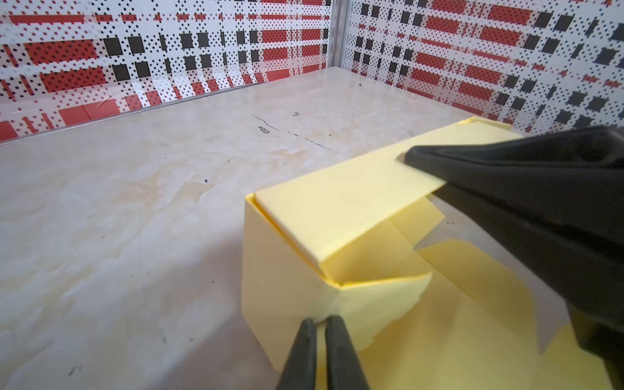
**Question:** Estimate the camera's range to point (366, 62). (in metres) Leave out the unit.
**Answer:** 0.665

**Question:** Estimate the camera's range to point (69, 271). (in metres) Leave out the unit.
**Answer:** 0.185

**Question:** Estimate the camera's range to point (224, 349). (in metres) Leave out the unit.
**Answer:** 0.156

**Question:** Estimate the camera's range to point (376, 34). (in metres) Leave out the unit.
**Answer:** 0.620

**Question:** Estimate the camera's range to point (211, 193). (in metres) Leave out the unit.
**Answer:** 0.256

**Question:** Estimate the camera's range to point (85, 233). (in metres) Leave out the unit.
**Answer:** 0.209

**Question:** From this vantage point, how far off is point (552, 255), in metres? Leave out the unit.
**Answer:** 0.078

